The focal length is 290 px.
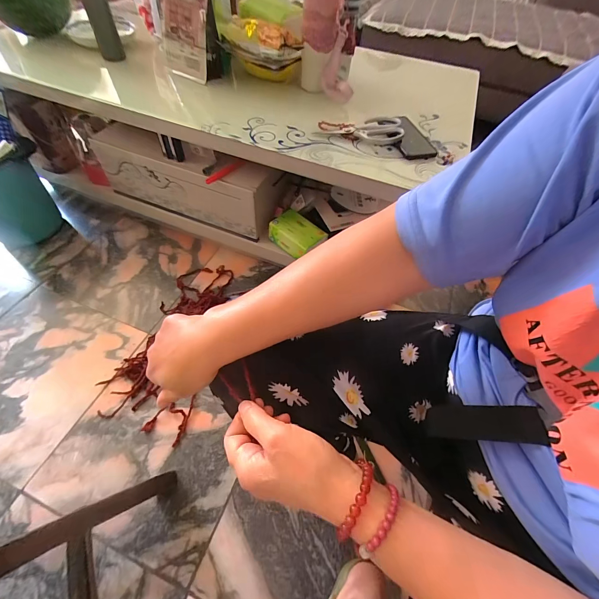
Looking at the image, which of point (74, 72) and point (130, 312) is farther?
point (74, 72)

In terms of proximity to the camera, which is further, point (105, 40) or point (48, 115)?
point (48, 115)

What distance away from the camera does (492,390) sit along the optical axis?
31.2 centimetres

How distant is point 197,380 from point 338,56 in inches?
40.43

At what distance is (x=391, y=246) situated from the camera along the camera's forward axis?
26.2 cm

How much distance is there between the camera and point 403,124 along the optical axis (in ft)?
2.24

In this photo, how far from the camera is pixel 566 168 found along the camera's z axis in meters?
0.18

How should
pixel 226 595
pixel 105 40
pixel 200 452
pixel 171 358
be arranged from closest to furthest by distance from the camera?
pixel 171 358, pixel 226 595, pixel 200 452, pixel 105 40

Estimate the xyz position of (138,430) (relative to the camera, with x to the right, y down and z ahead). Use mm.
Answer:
(-384, 312, 691)

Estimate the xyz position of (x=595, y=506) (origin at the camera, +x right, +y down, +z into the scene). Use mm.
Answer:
(191, 134, 187)

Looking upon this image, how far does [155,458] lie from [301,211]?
0.76 meters

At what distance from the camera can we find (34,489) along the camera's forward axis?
0.63 meters

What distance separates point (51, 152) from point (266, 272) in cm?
91.8

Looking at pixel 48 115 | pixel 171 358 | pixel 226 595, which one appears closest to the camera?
pixel 171 358

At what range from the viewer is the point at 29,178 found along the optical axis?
3.134 feet

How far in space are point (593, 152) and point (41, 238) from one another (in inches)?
56.96

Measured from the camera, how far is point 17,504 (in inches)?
24.31

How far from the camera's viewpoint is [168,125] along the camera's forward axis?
27.80 inches

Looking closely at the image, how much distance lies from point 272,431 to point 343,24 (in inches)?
43.70

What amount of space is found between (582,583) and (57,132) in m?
1.57

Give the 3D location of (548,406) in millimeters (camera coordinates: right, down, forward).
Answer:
(216, 93, 251)

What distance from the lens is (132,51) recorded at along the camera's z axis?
3.697 ft

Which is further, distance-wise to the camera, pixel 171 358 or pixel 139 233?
pixel 139 233
